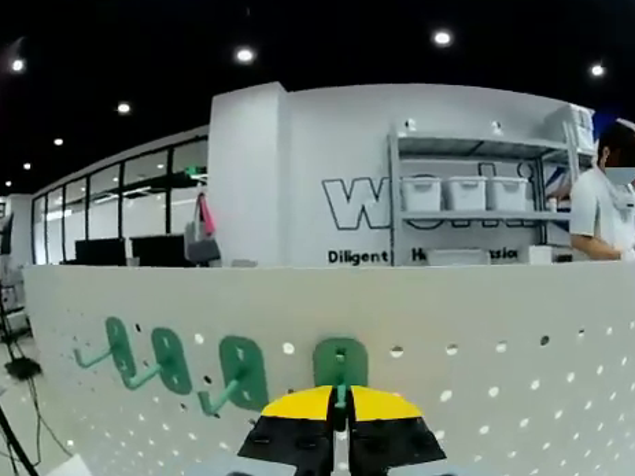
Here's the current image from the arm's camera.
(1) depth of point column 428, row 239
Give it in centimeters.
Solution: approx. 236.7 centimeters
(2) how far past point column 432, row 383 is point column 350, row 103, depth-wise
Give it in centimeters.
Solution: approx. 242.9 centimeters
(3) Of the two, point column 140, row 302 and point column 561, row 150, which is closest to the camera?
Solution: point column 140, row 302
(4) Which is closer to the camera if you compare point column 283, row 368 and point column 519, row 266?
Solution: point column 519, row 266
